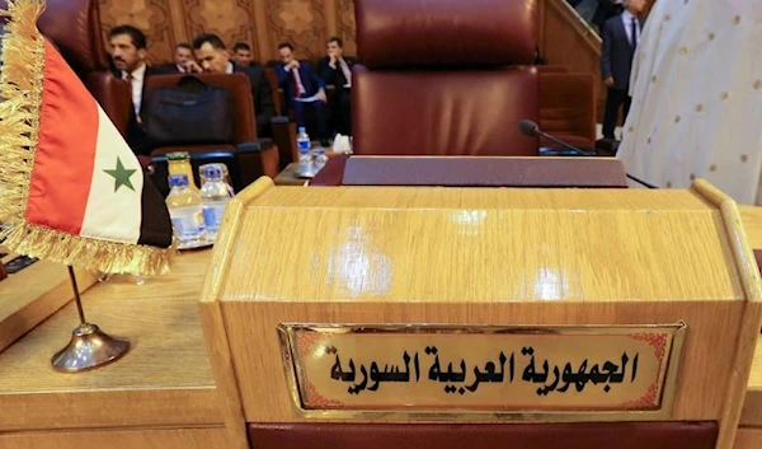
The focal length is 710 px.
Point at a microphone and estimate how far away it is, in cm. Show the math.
Pixel: (536, 132)
Endpoints: (518, 122), (658, 187)
Apparent size = sqrt((658 - 518)^2 + (187 - 122)^2) = 154 px
Real size: about 28.8 cm
Depth = focal length * real size / apparent size = 710 * 28.8 / 154 = 132.8 cm
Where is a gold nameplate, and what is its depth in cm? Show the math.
Pixel: (485, 369)
Endpoints: (287, 365), (676, 369)
Apparent size = sqrt((676 - 287)^2 + (369 - 365)^2) = 389 px
Real size: about 38.8 cm
Depth = focal length * real size / apparent size = 710 * 38.8 / 389 = 70.8 cm
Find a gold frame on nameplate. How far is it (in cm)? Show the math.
Pixel: (471, 414)
Endpoints: (288, 375), (677, 375)
Apparent size = 677 - 288 = 389 px
Real size: about 38.9 cm
Depth = focal length * real size / apparent size = 710 * 38.9 / 389 = 71.0 cm
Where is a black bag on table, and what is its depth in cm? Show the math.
Pixel: (189, 115)
Endpoints: (144, 115), (231, 115)
Apparent size = 231 - 144 = 87 px
Real size: about 34.2 cm
Depth = focal length * real size / apparent size = 710 * 34.2 / 87 = 279.1 cm
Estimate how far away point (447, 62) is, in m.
1.62
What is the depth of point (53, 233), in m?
0.78
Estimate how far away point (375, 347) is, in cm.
70.4
